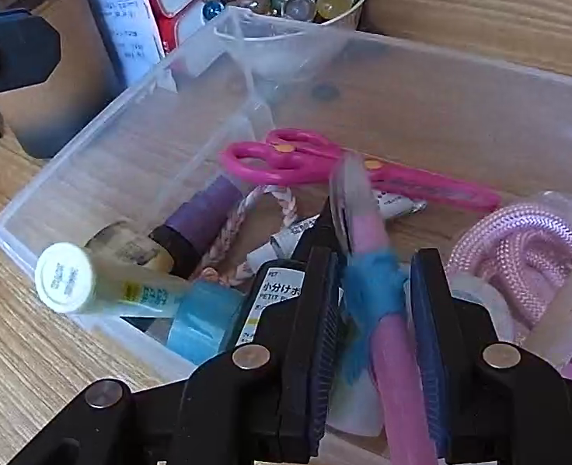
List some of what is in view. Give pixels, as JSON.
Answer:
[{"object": "pink cord", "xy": [534, 254]}]

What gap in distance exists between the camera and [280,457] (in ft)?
0.244

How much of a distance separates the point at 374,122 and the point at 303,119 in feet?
0.155

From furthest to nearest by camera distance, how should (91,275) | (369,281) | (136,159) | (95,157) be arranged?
(136,159), (95,157), (369,281), (91,275)

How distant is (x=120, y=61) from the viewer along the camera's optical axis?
1.072ft

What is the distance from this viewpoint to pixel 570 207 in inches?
6.82

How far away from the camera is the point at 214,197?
0.228 m

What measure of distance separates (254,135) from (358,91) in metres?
0.070

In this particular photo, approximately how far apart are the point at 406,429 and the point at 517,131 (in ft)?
0.479

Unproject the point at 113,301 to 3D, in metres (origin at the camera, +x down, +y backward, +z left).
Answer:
(0.017, -0.110, 0.041)

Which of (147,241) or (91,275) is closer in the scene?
(91,275)

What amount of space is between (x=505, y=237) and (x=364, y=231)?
0.256 feet

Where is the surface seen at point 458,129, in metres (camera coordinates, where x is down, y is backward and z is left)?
(-0.046, -0.207, -0.079)

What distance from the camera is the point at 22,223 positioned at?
0.168 metres

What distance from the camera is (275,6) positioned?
266mm

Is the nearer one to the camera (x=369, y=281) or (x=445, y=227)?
(x=369, y=281)

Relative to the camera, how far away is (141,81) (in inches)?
7.85

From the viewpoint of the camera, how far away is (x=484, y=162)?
213 millimetres
